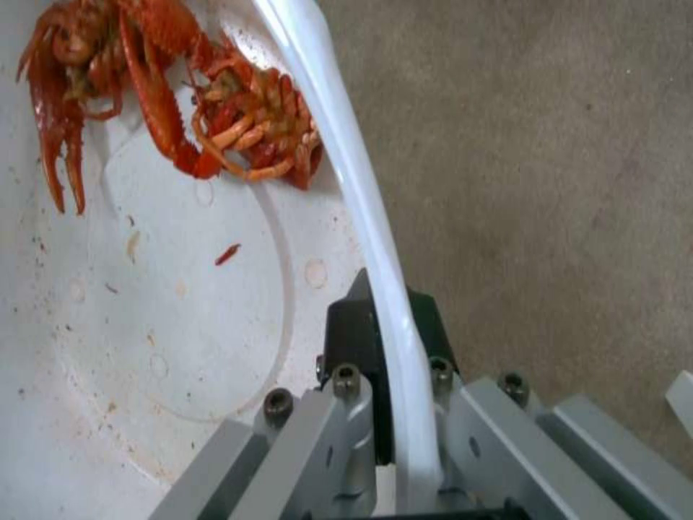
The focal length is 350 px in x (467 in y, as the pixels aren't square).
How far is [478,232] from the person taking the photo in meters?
0.65

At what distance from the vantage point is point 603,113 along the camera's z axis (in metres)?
0.59

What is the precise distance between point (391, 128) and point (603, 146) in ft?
1.18

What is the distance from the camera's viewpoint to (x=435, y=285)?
2.171 feet

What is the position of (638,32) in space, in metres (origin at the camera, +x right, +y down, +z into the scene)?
(0.474, -0.275, 0.575)

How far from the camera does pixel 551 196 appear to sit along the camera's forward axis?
62.0 cm

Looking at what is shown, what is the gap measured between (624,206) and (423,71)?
0.39 m

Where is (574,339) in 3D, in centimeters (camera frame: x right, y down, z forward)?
(40.7, 10.9, 62.9)

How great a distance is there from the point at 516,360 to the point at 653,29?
46.0 centimetres

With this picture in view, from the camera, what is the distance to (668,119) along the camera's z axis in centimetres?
57.6

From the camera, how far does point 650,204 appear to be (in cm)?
59.1

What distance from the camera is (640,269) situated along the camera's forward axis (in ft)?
1.97

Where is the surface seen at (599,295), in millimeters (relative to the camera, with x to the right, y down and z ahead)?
(442, 49, 617)

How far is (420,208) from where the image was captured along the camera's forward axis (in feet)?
2.18

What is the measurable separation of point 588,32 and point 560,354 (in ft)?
1.36

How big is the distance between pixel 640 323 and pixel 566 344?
121 mm

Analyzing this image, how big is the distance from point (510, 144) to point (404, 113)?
19.3 cm

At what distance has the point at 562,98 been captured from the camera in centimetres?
60.6
